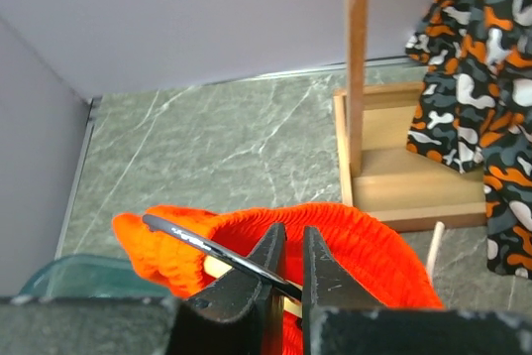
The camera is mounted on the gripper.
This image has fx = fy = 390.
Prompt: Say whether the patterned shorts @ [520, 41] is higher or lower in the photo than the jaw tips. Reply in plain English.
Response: In the photo, the patterned shorts @ [520, 41] appears higher than the jaw tips.

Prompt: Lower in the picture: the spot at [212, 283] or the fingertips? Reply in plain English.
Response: The spot at [212, 283] is lower in the picture.

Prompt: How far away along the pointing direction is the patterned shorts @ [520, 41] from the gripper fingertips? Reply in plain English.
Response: For the fingertips to be even with the patterned shorts, the arm must advance 269 mm.

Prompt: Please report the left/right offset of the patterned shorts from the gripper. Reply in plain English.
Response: Seen from the wrist camera, the patterned shorts are offset from the fingertips by 204 mm to the right.

